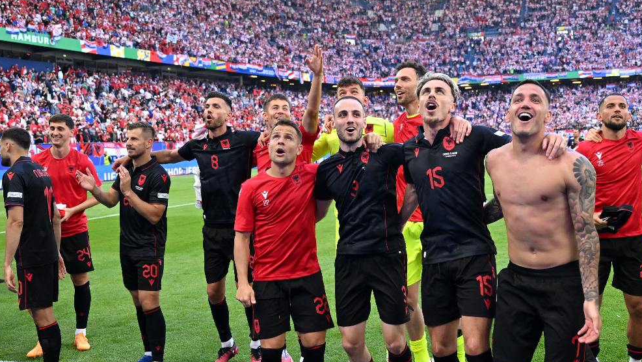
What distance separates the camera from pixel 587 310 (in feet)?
10.7

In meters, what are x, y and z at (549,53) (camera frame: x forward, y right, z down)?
(56.81, 21.64, -12.03)

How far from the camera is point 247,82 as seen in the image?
174 ft

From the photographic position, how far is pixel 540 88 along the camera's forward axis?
12.0ft

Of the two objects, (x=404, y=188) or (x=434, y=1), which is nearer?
(x=404, y=188)

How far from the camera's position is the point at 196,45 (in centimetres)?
4713

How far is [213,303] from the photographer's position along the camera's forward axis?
6.21 m

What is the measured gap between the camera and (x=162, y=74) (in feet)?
150

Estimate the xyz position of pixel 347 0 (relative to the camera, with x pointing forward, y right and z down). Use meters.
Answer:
(59.90, 2.65, -17.37)

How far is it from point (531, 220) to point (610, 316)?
4.42m

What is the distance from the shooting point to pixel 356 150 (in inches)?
180

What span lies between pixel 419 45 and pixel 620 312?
181 ft

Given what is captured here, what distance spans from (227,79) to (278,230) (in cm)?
4738

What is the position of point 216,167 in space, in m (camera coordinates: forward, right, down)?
(6.19, -1.00, -0.13)

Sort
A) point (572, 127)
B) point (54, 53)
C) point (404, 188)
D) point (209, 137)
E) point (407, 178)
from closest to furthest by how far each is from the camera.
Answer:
point (407, 178) → point (404, 188) → point (209, 137) → point (54, 53) → point (572, 127)

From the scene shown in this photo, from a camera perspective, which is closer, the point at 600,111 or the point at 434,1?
the point at 600,111

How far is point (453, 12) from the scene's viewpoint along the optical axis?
197ft

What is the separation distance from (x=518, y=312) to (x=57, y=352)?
13.9ft

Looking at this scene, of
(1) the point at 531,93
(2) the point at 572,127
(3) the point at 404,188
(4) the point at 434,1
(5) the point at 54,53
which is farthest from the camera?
(4) the point at 434,1

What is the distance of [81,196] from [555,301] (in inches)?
232

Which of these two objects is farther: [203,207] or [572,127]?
[572,127]

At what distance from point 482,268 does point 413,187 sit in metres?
0.84

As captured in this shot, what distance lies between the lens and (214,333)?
289 inches
